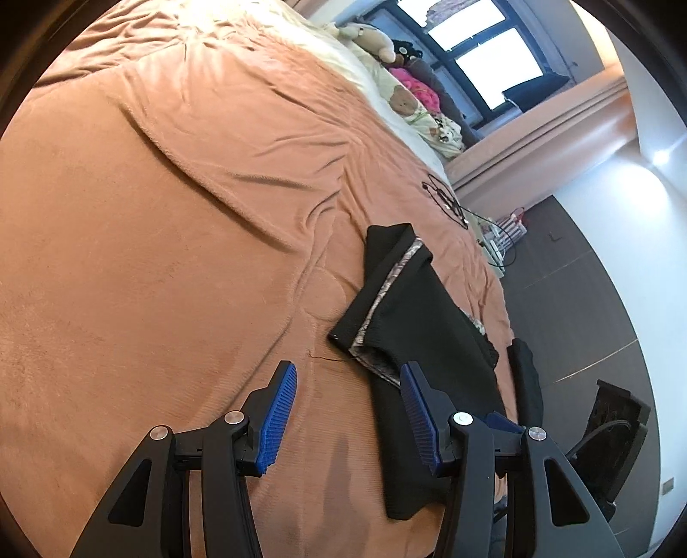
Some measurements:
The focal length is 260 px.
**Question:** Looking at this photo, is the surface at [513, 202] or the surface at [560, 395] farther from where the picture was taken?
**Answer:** The surface at [513, 202]

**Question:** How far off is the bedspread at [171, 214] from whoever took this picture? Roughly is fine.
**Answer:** 0.14 meters

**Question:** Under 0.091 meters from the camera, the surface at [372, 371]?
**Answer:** Nope

